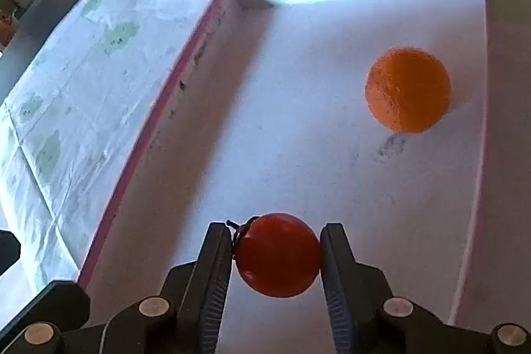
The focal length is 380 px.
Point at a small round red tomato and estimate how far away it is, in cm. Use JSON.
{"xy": [278, 255], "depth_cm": 11.1}
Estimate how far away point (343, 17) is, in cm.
23.5
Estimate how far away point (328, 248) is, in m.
0.10
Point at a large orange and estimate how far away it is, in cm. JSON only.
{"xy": [408, 89], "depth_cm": 15.3}
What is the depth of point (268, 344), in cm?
15.4
